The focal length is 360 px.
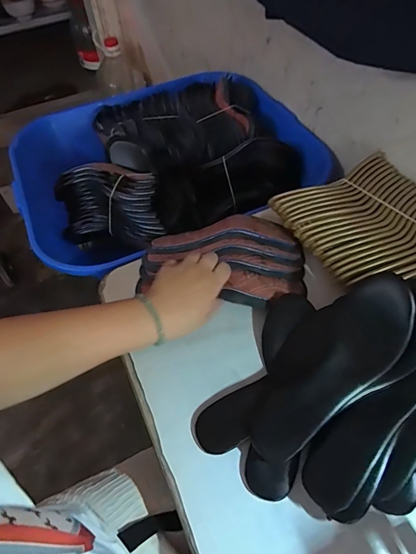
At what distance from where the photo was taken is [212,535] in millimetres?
368

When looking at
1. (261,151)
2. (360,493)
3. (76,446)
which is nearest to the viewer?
(360,493)

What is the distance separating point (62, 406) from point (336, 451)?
43.35 inches

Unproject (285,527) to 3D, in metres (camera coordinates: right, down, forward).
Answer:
(0.079, 0.256, 0.368)

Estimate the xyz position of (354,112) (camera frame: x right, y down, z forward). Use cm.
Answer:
(26.3, -29.6, 64.8)

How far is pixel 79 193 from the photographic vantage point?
27.72 inches

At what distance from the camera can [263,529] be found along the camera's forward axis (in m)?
0.367

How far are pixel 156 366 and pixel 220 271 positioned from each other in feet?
0.497

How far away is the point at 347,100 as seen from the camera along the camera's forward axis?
65.1 centimetres

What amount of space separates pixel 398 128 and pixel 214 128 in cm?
39.5

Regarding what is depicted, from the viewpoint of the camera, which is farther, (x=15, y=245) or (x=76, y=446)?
(x=15, y=245)

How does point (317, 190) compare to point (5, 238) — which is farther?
point (5, 238)

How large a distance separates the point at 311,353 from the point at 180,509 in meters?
0.220

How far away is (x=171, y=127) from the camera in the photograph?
84.4 centimetres

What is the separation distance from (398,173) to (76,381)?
1139 mm

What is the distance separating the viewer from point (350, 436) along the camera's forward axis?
1.216ft

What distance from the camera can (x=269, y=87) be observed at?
3.275 ft

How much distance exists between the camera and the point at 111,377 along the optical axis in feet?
4.186

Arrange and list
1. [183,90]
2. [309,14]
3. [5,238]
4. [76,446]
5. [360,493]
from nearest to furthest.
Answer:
[360,493]
[309,14]
[183,90]
[76,446]
[5,238]

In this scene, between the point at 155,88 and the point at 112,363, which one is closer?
the point at 155,88

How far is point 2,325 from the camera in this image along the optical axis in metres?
0.363

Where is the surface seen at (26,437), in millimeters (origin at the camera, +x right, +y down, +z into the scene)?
(-593, 524, 1179)

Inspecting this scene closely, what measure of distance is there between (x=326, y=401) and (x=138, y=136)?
59.9 cm
